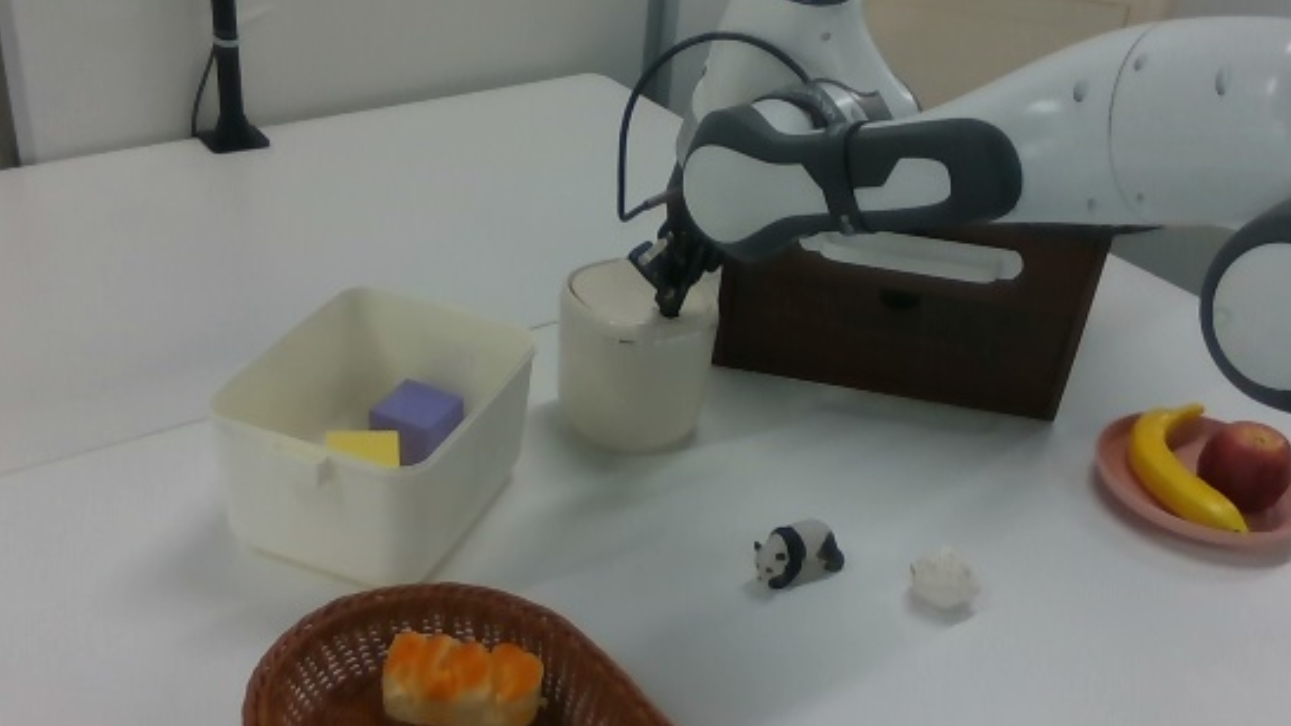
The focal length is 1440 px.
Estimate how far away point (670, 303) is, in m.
1.243
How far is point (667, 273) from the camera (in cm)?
120.9
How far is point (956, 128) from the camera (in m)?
0.803
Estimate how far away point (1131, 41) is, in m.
0.768
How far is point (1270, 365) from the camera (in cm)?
65.2
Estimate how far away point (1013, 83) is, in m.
0.805
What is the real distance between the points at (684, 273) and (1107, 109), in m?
0.480
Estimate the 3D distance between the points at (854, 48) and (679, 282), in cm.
29.7
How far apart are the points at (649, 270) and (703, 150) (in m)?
0.229
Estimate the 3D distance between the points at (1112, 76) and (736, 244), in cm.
26.9
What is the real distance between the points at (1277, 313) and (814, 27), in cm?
41.5
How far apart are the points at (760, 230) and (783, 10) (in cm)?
15.3
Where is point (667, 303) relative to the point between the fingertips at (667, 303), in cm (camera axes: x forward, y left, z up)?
-2.0, 0.1, -0.2
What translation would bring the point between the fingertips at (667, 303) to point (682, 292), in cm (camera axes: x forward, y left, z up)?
-3.2, -1.1, 0.7
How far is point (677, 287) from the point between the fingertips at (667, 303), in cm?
4.9
